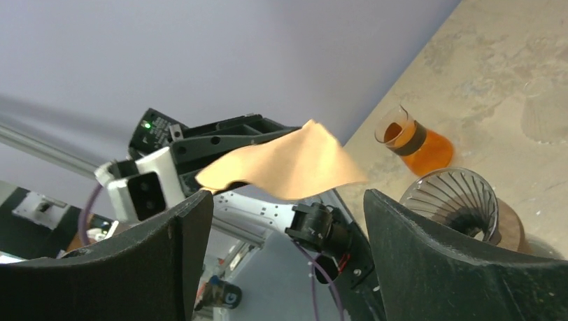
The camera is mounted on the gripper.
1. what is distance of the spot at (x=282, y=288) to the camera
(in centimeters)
77.2 cm.
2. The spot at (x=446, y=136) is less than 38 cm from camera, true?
No.
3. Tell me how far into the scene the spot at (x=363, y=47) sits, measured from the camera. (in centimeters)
77.1 cm.
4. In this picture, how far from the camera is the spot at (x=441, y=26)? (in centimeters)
78.4 cm.
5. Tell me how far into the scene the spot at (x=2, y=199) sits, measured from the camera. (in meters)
0.949 m.
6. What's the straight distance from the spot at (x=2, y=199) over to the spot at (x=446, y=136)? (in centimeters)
125.4 cm.
